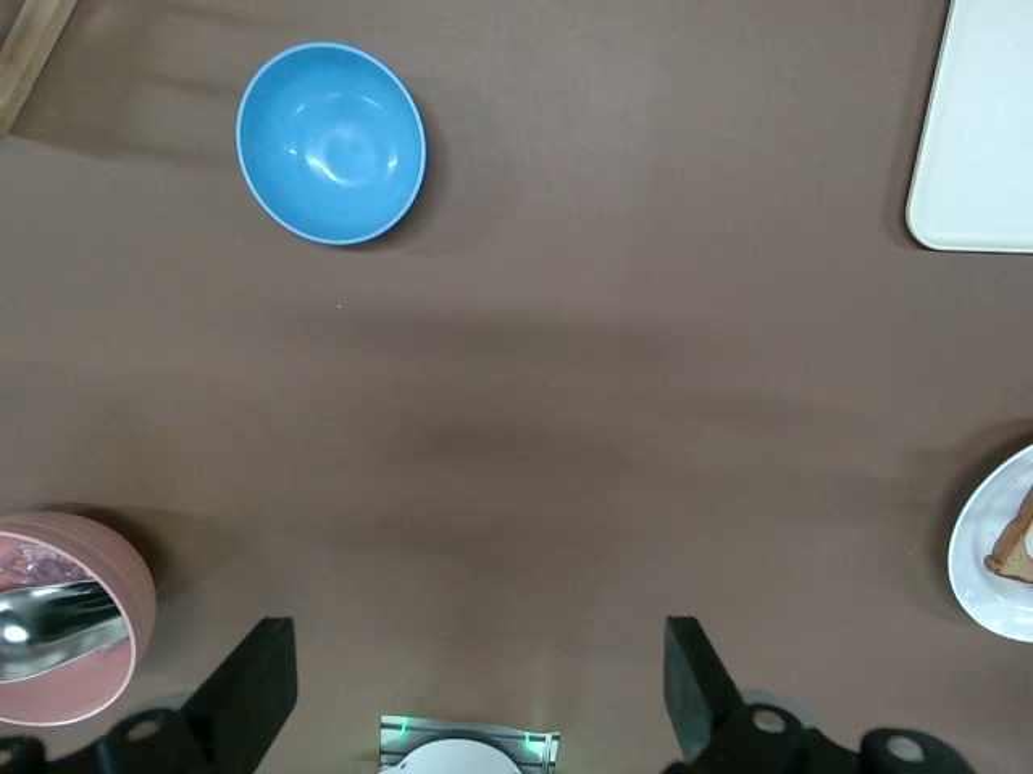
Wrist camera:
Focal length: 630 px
**To drag the blue bowl at (x=331, y=141) toward the middle of the image, which side of it do you hold, left or right?**
right

**Turning the image 90 degrees counterclockwise, in which half would the plate at (x=998, y=603) land, bottom or top?**
top

